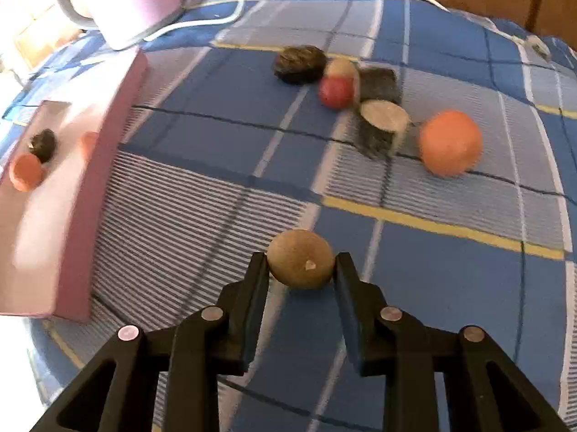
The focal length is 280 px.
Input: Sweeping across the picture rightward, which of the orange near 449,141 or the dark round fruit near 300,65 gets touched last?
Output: The orange.
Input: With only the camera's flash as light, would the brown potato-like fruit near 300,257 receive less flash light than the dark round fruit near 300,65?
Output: No.
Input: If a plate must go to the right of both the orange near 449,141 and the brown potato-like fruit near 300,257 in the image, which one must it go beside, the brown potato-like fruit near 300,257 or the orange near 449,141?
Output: The orange.
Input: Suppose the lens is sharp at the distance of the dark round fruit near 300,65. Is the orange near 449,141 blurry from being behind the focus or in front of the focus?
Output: In front of the focus.
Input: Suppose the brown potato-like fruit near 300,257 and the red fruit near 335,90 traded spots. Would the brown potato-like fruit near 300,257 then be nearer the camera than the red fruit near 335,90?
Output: No.
